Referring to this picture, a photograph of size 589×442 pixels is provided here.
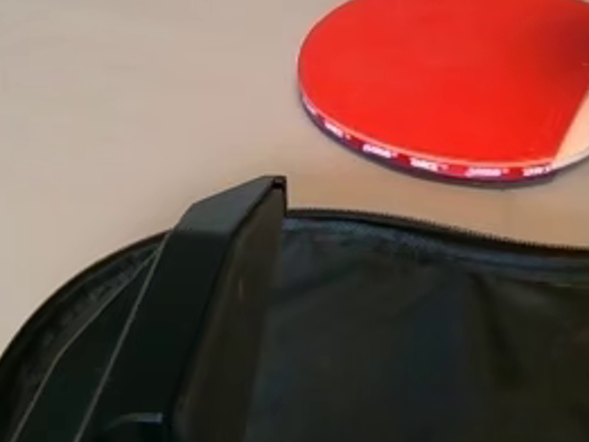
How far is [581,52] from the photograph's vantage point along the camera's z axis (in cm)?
42.7

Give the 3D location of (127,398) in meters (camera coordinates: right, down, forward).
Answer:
(-0.014, 0.016, 0.084)

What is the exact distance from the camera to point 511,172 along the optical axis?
379mm

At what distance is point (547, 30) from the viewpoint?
0.444m

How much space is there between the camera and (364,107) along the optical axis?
1.372 ft

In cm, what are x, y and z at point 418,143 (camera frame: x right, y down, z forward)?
(5.5, -3.5, 39.5)

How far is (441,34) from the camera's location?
0.454 metres

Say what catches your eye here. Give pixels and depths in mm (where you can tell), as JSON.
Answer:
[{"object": "paddle", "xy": [475, 80], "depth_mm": 422}, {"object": "case", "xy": [466, 416]}]

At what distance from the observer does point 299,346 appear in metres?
0.325

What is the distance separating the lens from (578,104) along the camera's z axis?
40.0 centimetres

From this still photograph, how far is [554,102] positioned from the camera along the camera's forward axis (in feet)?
1.324
